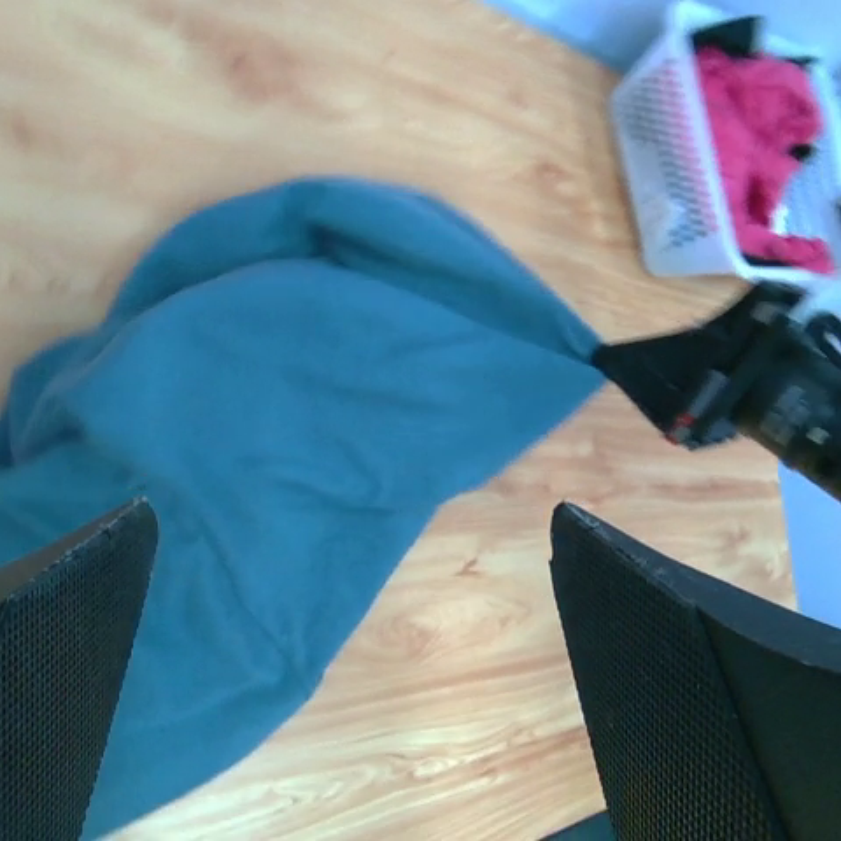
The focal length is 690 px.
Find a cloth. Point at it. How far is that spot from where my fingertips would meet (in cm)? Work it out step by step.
Where the fingertips would meet: at (350, 519), depth ≈ 14.9 cm
Cloth: at (326, 358), depth ≈ 42.6 cm
Forward = object depth − fingertip depth = 42.6 − 14.9 = 27.7 cm
Right of the fingertips ≈ -1.7 cm
Down from the fingertips ≈ -6.2 cm
Straight-line distance = √(forward² + right² + down²) = √(27.7² + (-1.7)² + (-6.2)²) = 28.4 cm
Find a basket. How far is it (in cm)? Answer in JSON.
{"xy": [661, 121], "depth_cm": 63.6}
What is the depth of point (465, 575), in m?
0.501
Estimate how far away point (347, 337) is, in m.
0.431
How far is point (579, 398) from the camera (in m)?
0.488
